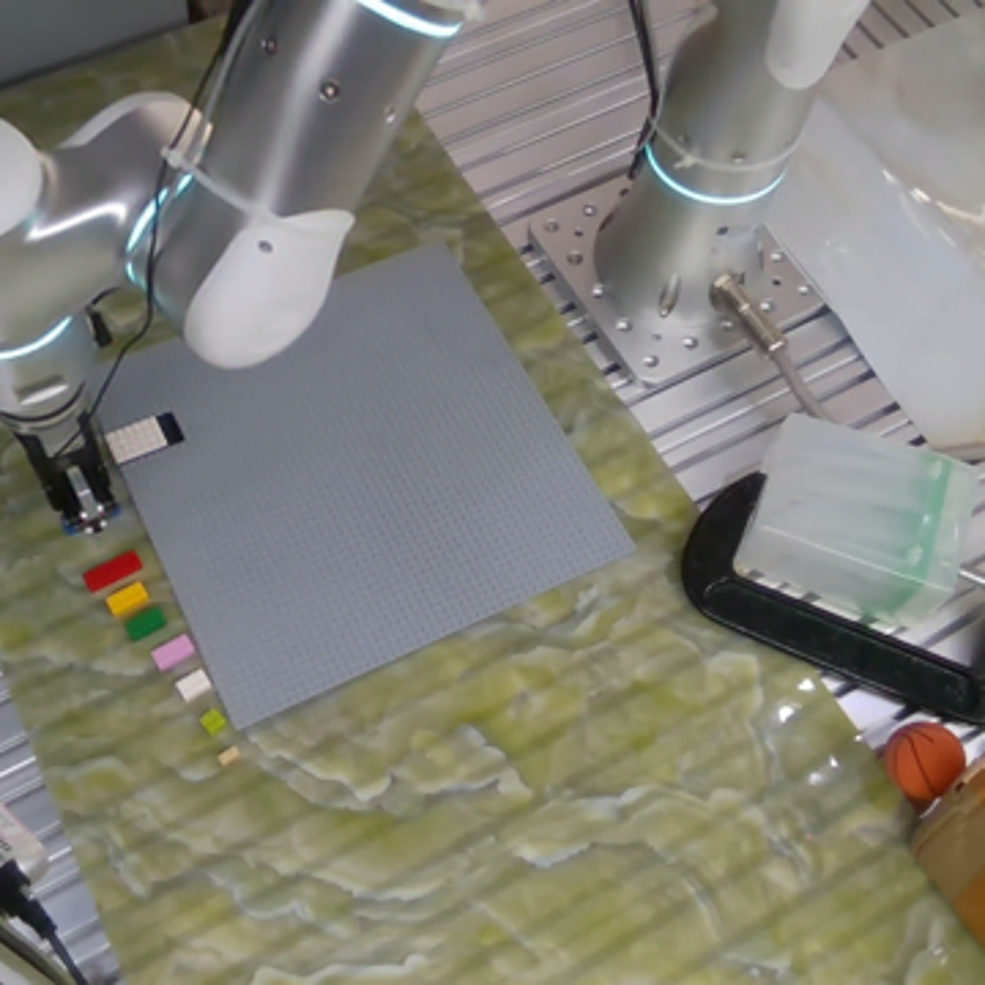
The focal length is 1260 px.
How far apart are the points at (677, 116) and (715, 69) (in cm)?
6.2
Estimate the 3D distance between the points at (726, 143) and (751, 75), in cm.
7.1
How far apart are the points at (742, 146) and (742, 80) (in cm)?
6.7
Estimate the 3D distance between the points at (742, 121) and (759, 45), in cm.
7.8
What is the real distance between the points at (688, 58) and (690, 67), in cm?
0.8
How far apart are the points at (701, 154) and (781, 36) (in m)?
0.144
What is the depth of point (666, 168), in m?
1.079
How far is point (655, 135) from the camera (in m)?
1.076
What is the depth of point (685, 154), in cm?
105.1
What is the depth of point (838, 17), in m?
0.911
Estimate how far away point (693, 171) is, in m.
1.059
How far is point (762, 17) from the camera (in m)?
0.904
